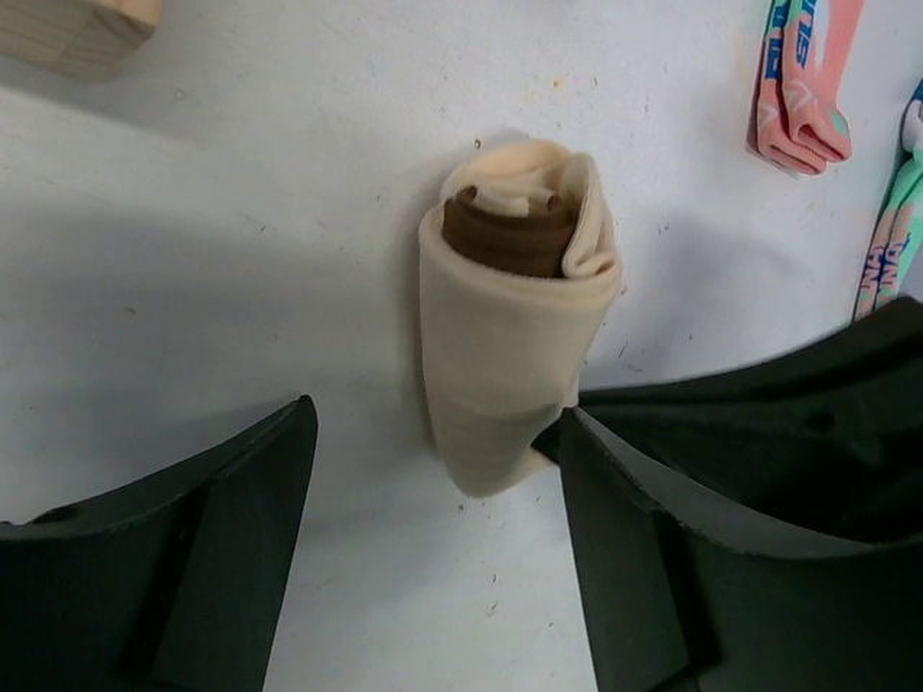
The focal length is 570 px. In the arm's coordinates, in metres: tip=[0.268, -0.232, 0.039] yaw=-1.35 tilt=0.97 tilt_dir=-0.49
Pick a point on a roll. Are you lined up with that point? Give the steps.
Roll: at (512, 332)
Going straight down, the gripper lands at: (372, 392)
Gap right in the image ~ 0.009 m
Gap up in the image ~ 0.024 m
Image right, in the arm's axes = (cos(yaw), sin(yaw)) = (cos(-1.35), sin(-1.35)) = (0.219, -0.976)
Image up, in the arm's axes = (-sin(yaw), cos(yaw)) = (0.976, 0.219)
Move = gap right * image right + gap up * image up = 0.009 * (0.219, -0.976) + 0.024 * (0.976, 0.219) = (0.025, -0.004) m
Goal = tip + move = (0.268, -0.232) + (0.025, -0.004) = (0.293, -0.236) m
Distance to move = sqrt(0.025**2 + (-0.004)**2) = 0.025 m
Lined up (within 0.02 m)? 0.025 >= 0.02, so no
